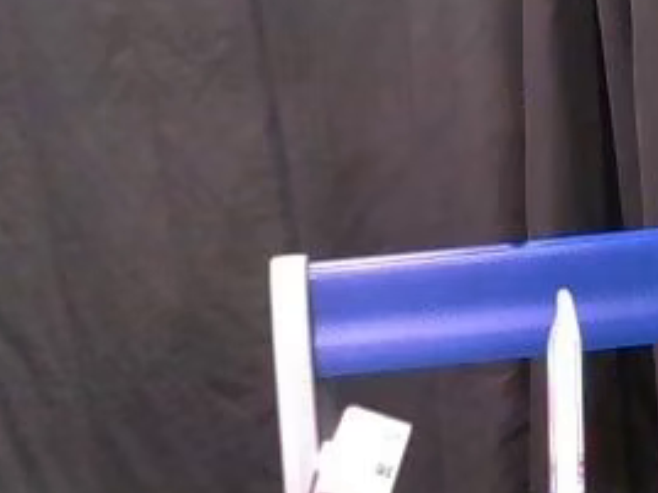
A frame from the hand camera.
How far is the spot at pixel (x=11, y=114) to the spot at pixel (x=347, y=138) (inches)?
20.0 in

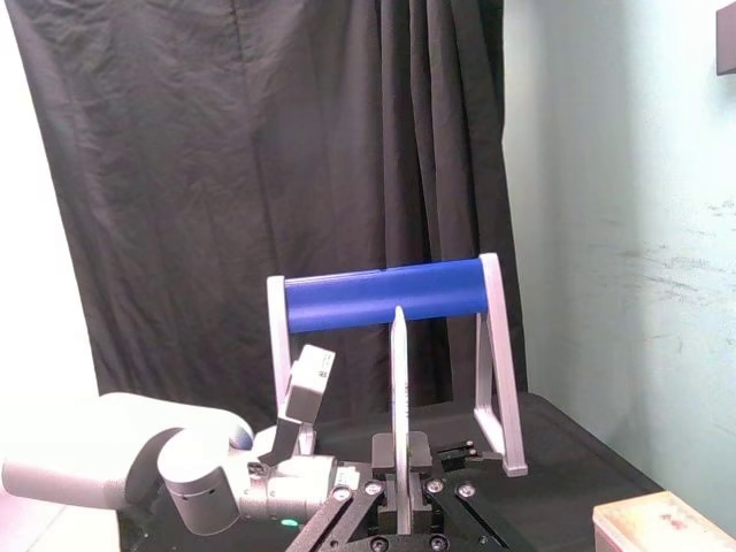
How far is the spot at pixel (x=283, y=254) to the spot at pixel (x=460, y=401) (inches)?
27.6 in

